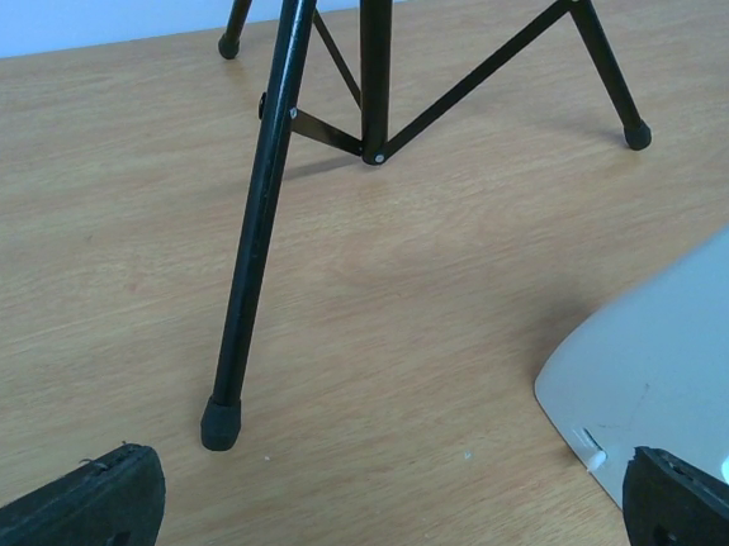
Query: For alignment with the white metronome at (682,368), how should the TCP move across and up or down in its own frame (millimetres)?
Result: To center the white metronome at (682,368) on the tool axis, the gripper moves 107 millimetres to the right and 31 millimetres down.
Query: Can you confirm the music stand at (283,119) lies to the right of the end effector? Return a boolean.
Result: false
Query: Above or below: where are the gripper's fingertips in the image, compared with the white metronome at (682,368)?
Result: In the image, the gripper's fingertips are below the white metronome at (682,368).
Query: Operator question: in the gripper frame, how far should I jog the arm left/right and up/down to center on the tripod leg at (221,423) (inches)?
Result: The alignment correction needed for the tripod leg at (221,423) in the end effector's frame is 3.3 inches to the left and 3.3 inches down.
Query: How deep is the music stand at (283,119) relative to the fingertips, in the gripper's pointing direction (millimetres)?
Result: Along where the gripper points, the separation between its tips and the music stand at (283,119) is 147 millimetres.
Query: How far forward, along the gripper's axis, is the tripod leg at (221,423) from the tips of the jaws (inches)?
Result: The remaining forward travel before the fingers are even with the tripod leg at (221,423) is 4.5 inches.
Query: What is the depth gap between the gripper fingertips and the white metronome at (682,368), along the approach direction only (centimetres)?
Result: Counting only the direction the gripper points, the white metronome at (682,368) is ahead of the jaw tips by 8.5 centimetres.
